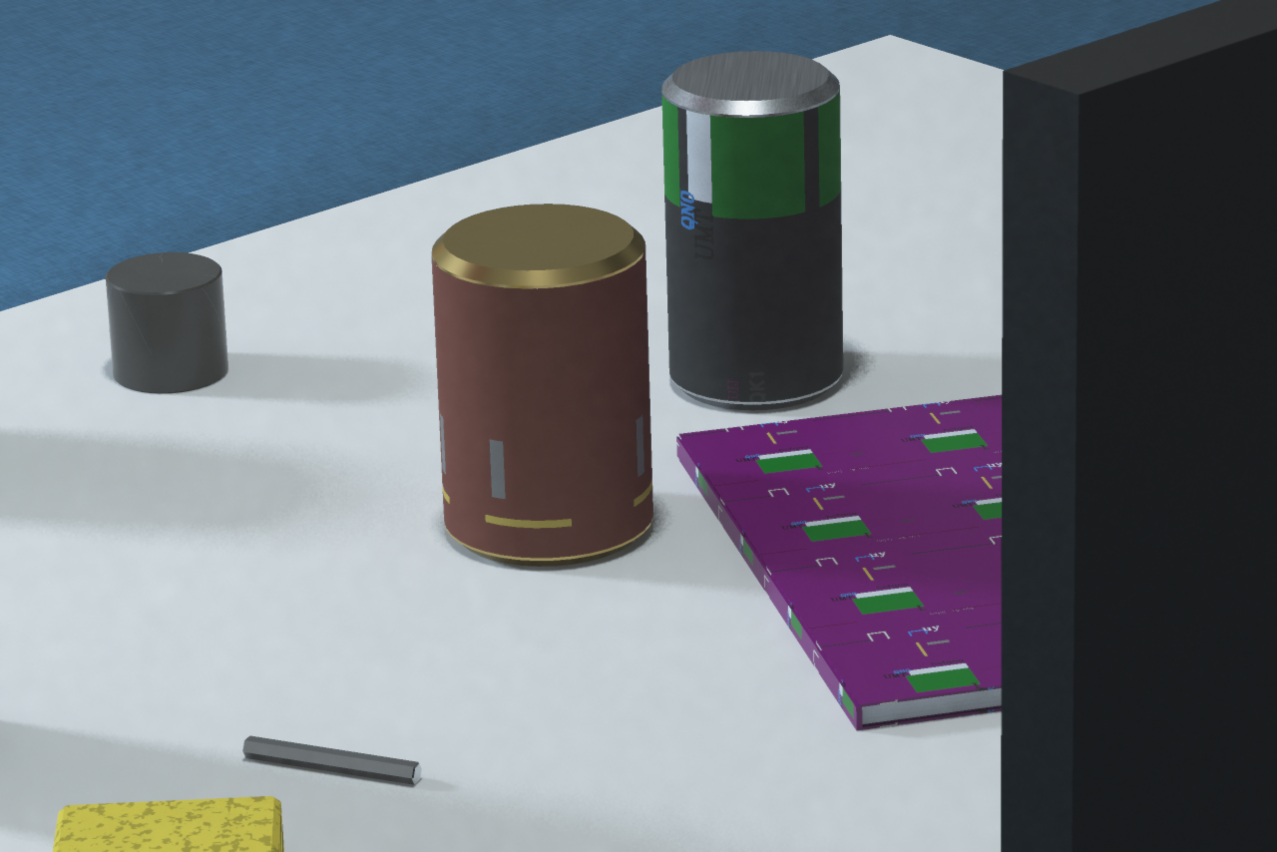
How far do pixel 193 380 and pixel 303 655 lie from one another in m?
0.244

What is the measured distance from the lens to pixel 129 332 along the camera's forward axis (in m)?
1.780

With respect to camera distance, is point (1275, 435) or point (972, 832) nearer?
point (1275, 435)

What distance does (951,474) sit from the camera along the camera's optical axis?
1.671m

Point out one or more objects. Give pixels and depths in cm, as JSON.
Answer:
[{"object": "cylinder", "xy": [167, 322], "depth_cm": 177.4}]

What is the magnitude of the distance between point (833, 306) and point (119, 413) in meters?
0.272

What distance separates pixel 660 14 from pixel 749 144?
2.519 m

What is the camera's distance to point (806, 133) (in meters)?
1.714

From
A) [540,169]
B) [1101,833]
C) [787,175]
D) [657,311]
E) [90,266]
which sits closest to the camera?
[1101,833]

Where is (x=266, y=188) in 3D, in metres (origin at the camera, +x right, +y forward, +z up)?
(-0.303, 3.817, 0.194)

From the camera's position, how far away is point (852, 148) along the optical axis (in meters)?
2.023

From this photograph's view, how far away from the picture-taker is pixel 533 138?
3.912m

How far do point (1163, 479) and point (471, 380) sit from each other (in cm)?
70.3

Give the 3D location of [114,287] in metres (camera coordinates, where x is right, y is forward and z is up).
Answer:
(-0.199, 1.778, 0.052)

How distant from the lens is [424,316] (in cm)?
185.3

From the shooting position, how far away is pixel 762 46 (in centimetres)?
412.1

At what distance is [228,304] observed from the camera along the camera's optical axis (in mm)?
1871

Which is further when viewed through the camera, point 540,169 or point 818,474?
point 540,169
